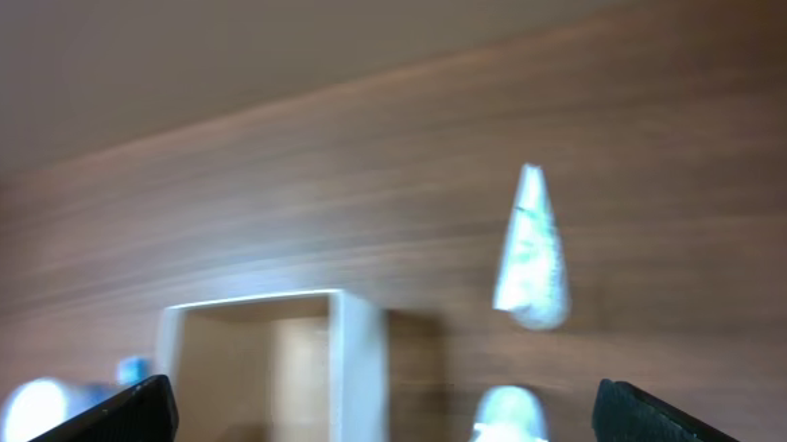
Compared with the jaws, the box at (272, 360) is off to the left.
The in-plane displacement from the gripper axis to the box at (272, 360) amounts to 5 inches to the left and 10 inches down.
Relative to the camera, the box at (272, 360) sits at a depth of 19 inches.
